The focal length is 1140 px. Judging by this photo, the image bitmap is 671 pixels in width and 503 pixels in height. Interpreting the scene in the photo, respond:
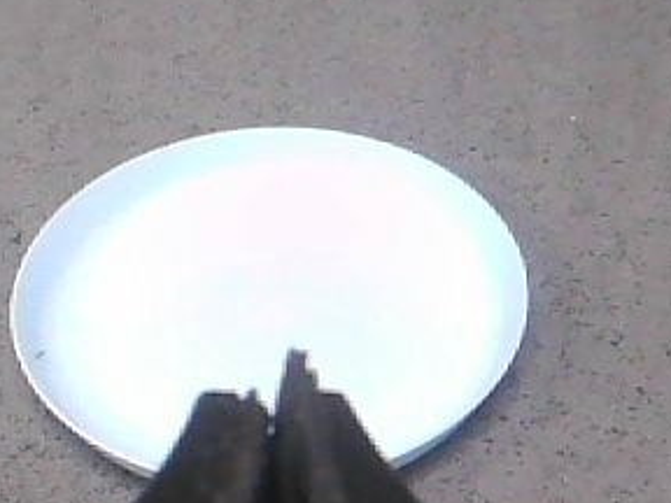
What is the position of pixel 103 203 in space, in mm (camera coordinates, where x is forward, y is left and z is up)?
(457, 94, 19)

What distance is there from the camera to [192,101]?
1.757 feet

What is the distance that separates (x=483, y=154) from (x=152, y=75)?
0.553 ft

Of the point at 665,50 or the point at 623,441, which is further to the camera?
the point at 665,50

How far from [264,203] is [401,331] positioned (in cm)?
9.1

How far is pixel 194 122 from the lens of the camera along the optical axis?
52.3 centimetres

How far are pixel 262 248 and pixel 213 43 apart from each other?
0.162 meters

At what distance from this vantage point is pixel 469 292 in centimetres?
42.9

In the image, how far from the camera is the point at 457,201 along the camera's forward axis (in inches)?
17.69

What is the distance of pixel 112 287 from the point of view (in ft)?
1.438

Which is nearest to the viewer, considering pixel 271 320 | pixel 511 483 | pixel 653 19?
pixel 511 483

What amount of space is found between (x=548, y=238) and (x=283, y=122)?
0.137 metres

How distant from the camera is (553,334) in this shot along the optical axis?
418 mm

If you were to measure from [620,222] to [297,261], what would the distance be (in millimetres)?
130

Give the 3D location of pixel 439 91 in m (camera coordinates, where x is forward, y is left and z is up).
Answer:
(0.537, -0.049, 0.075)

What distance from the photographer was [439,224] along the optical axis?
45.2cm

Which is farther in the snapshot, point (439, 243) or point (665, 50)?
point (665, 50)

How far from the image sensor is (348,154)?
1.565 feet

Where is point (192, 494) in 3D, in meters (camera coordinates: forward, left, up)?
(0.095, 0.012, -0.020)

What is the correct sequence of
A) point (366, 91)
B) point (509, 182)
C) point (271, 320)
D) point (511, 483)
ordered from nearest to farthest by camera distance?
1. point (511, 483)
2. point (271, 320)
3. point (509, 182)
4. point (366, 91)

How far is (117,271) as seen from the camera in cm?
44.5

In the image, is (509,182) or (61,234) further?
(509,182)

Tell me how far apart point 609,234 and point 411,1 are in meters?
0.203
